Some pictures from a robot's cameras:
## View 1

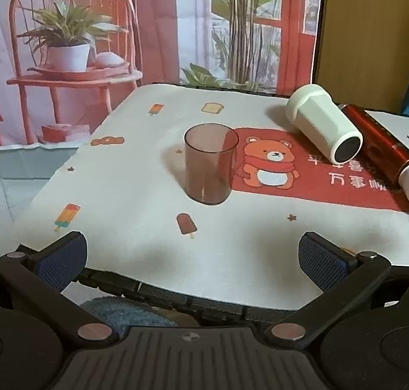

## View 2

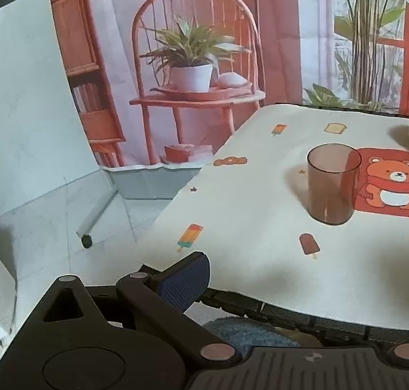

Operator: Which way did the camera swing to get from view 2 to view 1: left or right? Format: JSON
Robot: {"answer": "right"}
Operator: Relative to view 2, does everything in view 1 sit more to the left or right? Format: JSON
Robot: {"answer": "left"}
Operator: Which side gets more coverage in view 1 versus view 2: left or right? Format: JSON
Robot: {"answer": "right"}
